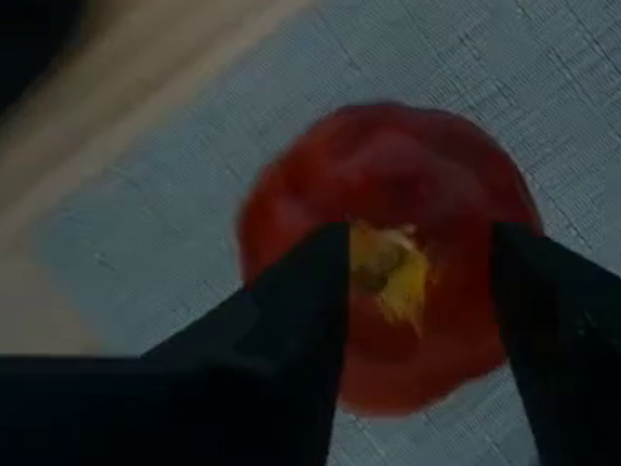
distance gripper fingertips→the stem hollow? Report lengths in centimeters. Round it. 1 centimeter
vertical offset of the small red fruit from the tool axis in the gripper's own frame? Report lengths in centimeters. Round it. 1 centimeter up
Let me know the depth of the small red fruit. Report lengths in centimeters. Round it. 12 centimeters
